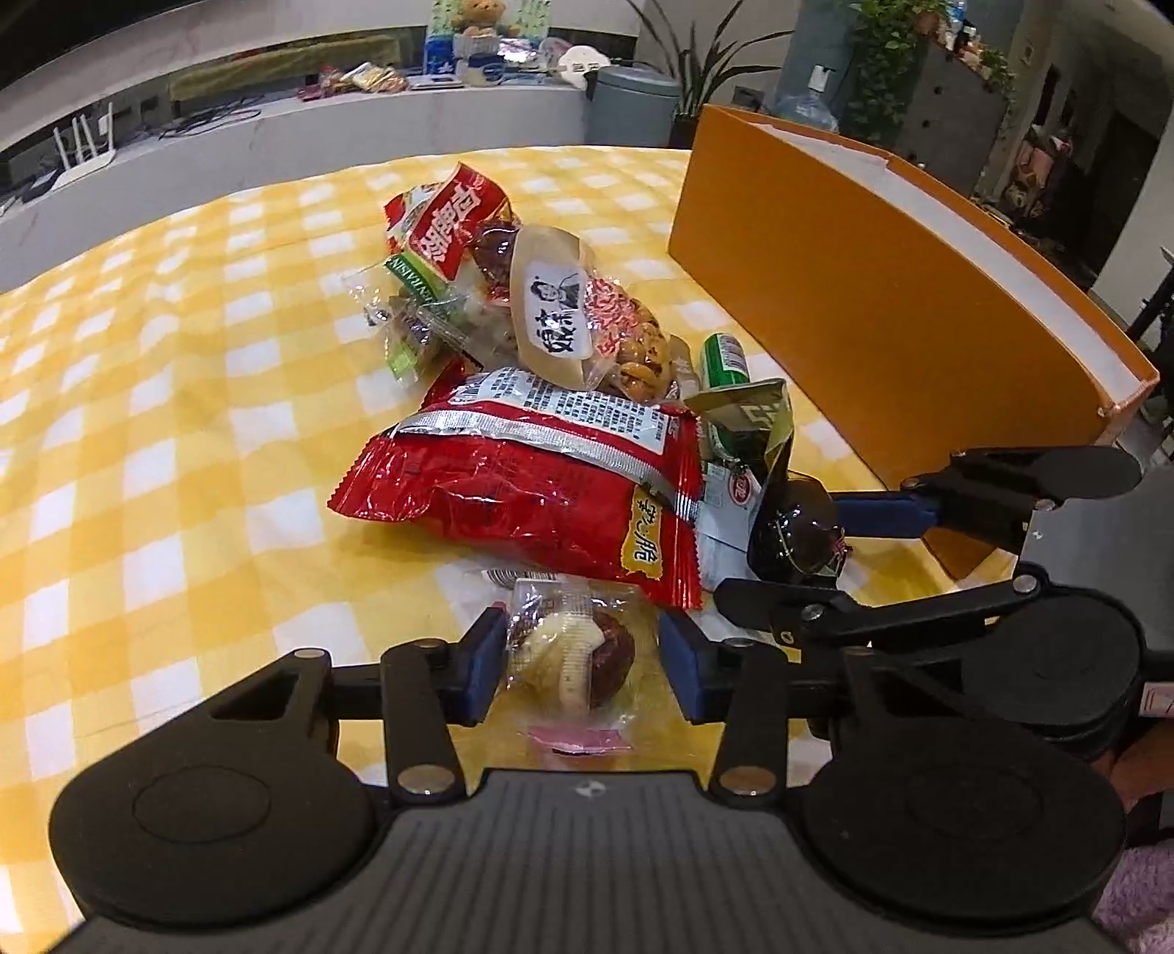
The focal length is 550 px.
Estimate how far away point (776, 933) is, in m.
0.038
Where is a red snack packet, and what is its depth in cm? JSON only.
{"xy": [536, 472], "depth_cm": 17.2}
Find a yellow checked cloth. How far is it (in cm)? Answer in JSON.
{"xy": [197, 379], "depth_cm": 22.0}
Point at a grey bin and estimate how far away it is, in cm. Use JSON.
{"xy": [633, 104], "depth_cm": 120.7}
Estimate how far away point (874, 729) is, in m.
0.064
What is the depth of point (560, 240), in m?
0.230
